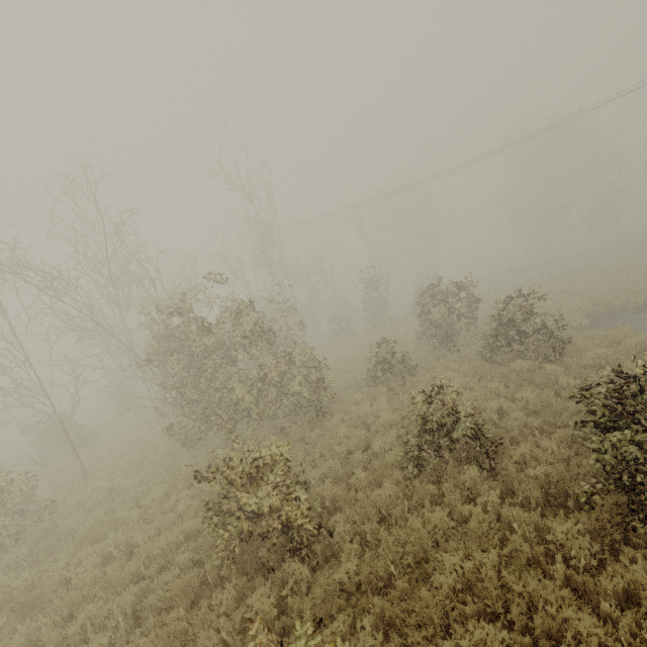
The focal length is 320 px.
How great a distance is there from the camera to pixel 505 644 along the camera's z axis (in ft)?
13.8

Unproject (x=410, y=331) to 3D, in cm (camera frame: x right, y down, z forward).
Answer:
(588, 51, 2177)

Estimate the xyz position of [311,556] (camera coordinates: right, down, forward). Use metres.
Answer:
(-0.23, 4.60, 6.39)

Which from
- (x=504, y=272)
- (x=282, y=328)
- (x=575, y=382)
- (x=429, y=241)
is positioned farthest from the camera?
(x=429, y=241)

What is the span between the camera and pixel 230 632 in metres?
5.46

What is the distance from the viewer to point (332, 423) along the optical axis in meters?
11.5

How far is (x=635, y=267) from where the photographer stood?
68.8 ft

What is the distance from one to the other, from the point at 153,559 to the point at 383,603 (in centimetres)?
576

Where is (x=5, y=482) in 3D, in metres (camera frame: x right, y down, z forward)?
(-9.87, 4.94, 10.04)

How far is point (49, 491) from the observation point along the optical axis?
13133 millimetres

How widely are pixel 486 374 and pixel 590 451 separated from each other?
4.86 m

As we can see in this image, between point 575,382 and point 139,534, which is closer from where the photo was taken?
point 139,534

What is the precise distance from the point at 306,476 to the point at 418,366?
7.94 meters

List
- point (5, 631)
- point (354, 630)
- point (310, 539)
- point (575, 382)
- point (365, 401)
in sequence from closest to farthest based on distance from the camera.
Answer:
point (354, 630), point (310, 539), point (5, 631), point (575, 382), point (365, 401)

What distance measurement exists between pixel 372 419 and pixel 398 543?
5.06 m

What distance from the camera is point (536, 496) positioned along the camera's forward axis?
589 cm

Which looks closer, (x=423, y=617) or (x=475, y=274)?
(x=423, y=617)

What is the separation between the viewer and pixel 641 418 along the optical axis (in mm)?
5070

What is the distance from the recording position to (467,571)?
5141 millimetres

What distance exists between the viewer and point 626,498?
511 cm

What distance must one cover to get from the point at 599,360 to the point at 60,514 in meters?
19.1

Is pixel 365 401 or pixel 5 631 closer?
pixel 5 631
